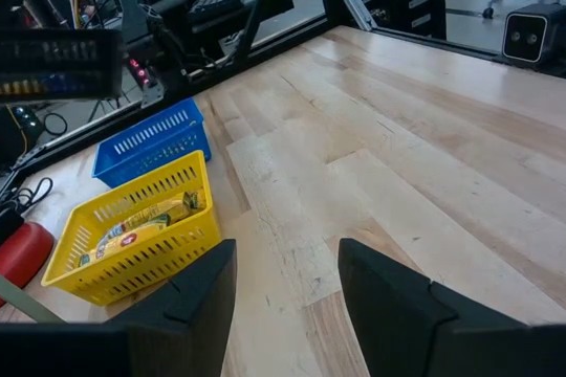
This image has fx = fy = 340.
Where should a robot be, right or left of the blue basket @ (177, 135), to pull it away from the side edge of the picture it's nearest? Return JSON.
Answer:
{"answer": "right"}
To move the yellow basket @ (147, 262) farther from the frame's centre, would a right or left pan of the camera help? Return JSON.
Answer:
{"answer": "right"}
